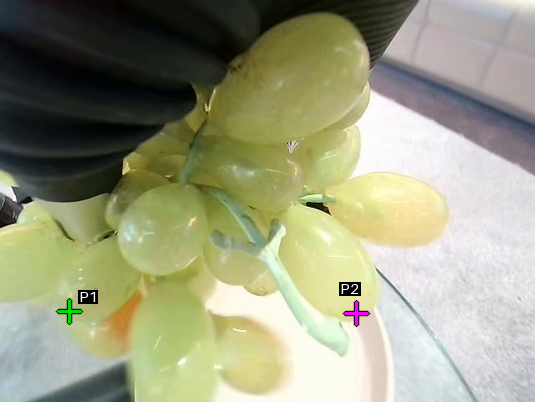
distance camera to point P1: 7 cm
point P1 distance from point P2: 8 cm
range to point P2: 8 cm
